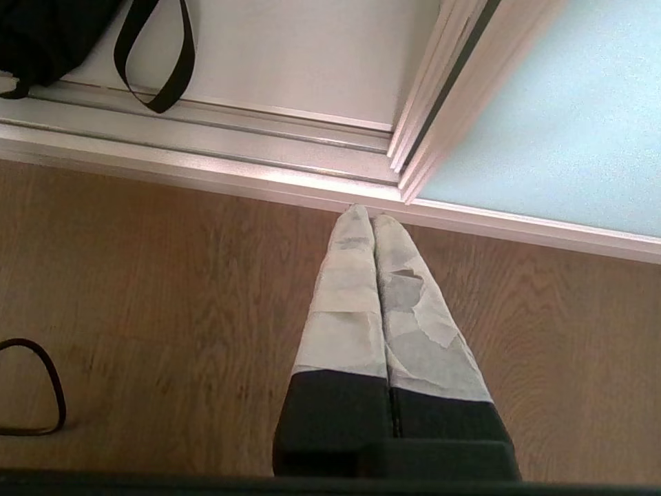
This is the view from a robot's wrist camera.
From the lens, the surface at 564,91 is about 11.2 inches away.
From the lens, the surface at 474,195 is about 20.7 inches away.
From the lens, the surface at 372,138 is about 23.8 inches away.
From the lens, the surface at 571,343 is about 25.8 inches away.
